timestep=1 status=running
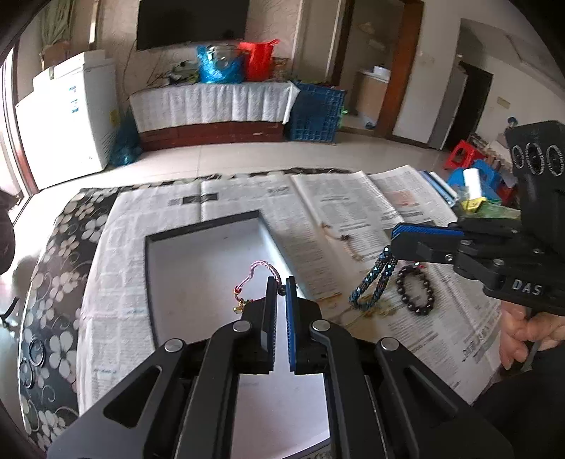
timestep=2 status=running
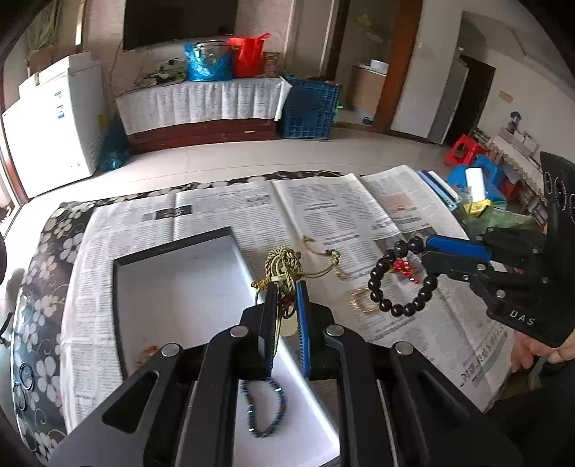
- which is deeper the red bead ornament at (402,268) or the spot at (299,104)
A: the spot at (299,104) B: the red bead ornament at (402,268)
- A: the spot at (299,104)
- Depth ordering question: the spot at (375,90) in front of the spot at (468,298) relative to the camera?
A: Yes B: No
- B: No
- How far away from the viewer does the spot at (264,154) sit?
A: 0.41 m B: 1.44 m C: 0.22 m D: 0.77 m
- B: 1.44 m
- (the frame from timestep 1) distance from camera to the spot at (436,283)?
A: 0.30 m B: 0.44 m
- A: 0.30 m
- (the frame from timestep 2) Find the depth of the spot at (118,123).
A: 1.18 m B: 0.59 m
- A: 1.18 m
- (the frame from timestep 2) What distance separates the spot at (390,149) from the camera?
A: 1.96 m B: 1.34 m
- A: 1.96 m
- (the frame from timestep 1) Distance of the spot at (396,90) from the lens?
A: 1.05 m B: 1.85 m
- B: 1.85 m
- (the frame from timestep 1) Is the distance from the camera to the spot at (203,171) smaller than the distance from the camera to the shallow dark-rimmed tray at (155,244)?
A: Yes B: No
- B: No
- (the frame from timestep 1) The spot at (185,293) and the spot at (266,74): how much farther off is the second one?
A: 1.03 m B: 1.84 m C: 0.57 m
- A: 1.03 m
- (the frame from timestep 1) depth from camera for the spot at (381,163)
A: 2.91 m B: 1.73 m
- B: 1.73 m
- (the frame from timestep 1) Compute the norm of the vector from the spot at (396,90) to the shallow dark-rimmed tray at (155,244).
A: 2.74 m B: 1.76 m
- A: 2.74 m
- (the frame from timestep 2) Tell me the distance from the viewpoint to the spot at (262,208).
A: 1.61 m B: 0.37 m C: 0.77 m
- B: 0.37 m
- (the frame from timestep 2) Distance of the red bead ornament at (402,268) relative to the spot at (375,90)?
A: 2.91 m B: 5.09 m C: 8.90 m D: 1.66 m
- A: 2.91 m
